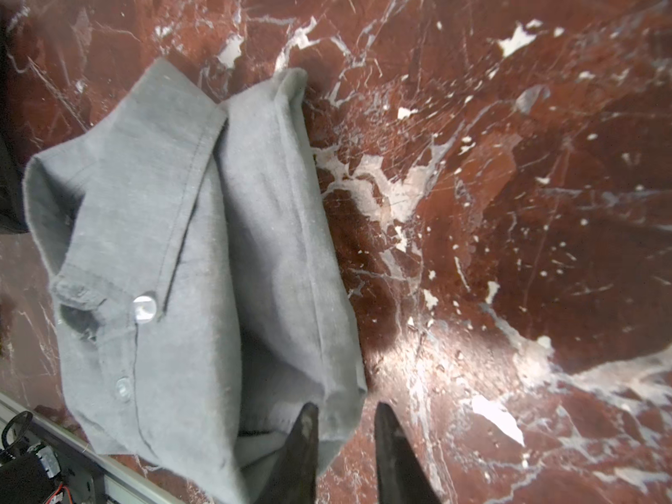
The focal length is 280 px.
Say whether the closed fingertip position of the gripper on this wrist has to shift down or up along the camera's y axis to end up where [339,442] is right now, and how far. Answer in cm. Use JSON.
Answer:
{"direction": "down", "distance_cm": 3.1}

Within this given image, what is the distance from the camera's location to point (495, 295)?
0.130m

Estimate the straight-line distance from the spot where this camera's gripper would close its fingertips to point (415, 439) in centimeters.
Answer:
8.7

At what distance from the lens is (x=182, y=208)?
13.4 centimetres

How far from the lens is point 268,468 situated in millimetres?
117

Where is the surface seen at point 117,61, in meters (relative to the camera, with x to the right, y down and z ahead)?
(-0.170, -0.140, 0.226)

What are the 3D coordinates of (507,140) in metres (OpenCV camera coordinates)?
(0.075, -0.045, 0.121)

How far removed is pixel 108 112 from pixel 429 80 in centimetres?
25.7

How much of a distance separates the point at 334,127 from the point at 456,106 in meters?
0.062

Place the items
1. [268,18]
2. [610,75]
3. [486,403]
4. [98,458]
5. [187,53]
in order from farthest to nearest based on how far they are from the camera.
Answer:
[98,458] > [187,53] > [268,18] > [486,403] > [610,75]

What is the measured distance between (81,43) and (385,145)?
28.2 cm

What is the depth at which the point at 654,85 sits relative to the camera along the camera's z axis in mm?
100

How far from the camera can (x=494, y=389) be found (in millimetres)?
135

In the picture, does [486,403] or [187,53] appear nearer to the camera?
[486,403]

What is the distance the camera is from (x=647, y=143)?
103mm

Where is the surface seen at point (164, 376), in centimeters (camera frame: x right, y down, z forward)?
(-7.9, 5.4, 13.3)

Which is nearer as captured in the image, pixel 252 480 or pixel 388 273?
pixel 252 480

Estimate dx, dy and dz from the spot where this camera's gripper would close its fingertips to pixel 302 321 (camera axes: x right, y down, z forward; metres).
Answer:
(-0.016, -0.021, 0.036)

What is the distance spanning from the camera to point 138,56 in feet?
0.707

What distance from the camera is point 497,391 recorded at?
134mm

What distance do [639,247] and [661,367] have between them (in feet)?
0.148

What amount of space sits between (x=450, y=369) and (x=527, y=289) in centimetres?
5.2

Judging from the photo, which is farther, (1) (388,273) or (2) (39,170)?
(2) (39,170)

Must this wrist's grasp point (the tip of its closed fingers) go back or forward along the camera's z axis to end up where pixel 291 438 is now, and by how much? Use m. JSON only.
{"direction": "back", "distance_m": 0.018}

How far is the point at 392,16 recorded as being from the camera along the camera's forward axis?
136 mm

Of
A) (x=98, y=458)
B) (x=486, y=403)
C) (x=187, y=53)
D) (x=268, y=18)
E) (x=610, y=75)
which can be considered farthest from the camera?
(x=98, y=458)

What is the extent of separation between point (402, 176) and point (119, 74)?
0.239 m
